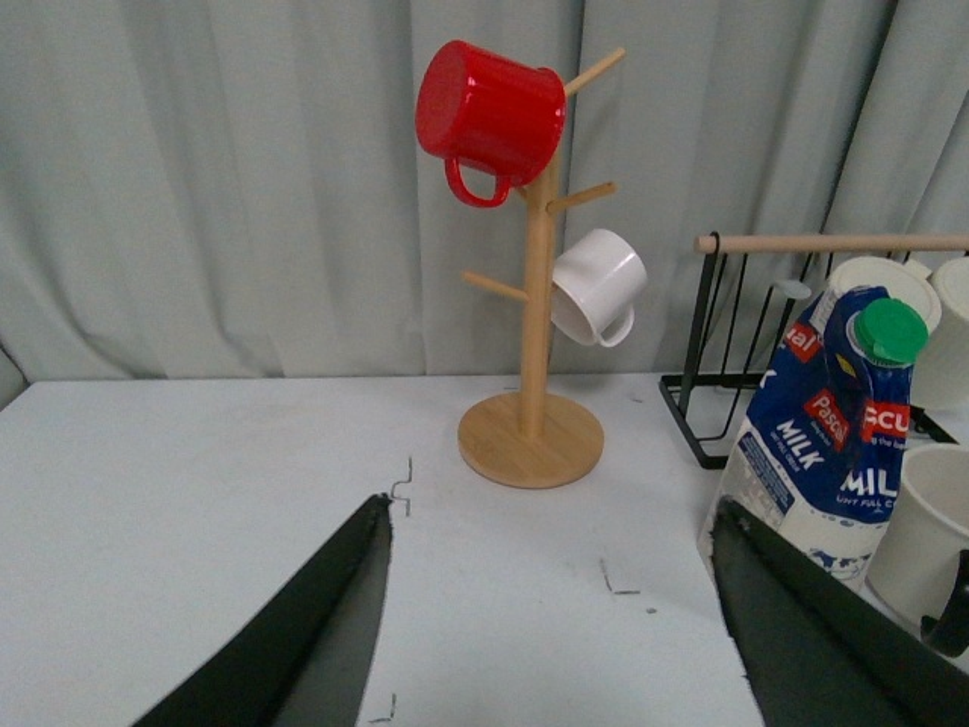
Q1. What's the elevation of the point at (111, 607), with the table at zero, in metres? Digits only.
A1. 0.000

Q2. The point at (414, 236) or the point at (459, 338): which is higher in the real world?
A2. point at (414, 236)

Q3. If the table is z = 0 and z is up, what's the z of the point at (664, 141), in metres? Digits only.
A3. 0.238

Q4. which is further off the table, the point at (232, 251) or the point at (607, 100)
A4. point at (607, 100)

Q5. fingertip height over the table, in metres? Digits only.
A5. 0.252

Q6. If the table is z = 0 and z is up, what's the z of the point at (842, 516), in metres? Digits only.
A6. 0.111

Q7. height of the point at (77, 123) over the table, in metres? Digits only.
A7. 0.257

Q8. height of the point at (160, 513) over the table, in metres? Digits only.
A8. 0.000

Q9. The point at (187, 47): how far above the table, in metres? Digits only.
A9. 0.306

